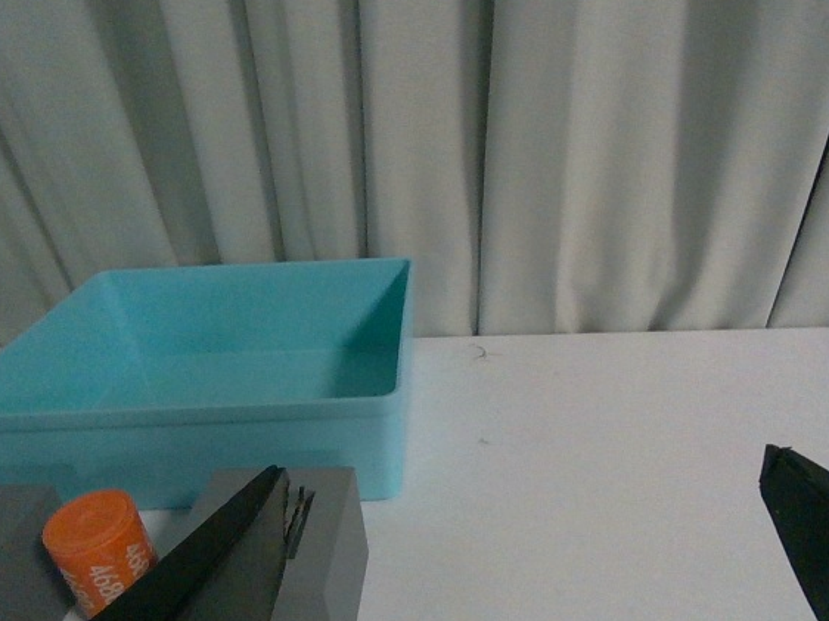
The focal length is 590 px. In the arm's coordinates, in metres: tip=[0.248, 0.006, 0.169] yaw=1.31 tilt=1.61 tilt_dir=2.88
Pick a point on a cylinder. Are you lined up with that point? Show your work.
Cylinder: pixel (99, 550)
Where the gripper would land if it went straight down: below the picture
Gap right in the picture ≈ -0.207 m
Gap up in the picture ≈ 0.146 m
Picture right, in the arm's axes = (cos(yaw), sin(yaw)) = (cos(1.31), sin(1.31)) = (0.258, 0.966)
Picture up, in the arm's axes = (-sin(yaw), cos(yaw)) = (-0.966, 0.258)
Move = gap right × picture right + gap up × picture up = -0.207 × (0.258, 0.966) + 0.146 × (-0.966, 0.258) = (-0.194, -0.162) m
Target = tip + move = (0.248, 0.006) + (-0.194, -0.162) = (0.054, -0.156) m
Distance to move = √((-0.194)² + (-0.162)²) = 0.253 m
Lined up (within 0.02 m)? 0.253 ≥ 0.02, so no
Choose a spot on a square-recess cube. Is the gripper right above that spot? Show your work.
Square-recess cube: pixel (323, 599)
Where the gripper would land if it went straight down: below the picture
Gap right in the picture ≈ -0.078 m
Gap up in the picture ≈ 0.116 m
Picture right, in the arm's axes = (cos(yaw), sin(yaw)) = (cos(1.31), sin(1.31)) = (0.258, 0.966)
Picture up, in the arm's axes = (-sin(yaw), cos(yaw)) = (-0.966, 0.258)
Move = gap right × picture right + gap up × picture up = -0.078 × (0.258, 0.966) + 0.116 × (-0.966, 0.258) = (-0.132, -0.045) m
Target = tip + move = (0.248, 0.006) + (-0.132, -0.045) = (0.116, -0.039) m
Distance to move = √((-0.132)² + (-0.045)²) = 0.139 m
Lined up (within 0.02 m)? 0.139 ≥ 0.02, so no
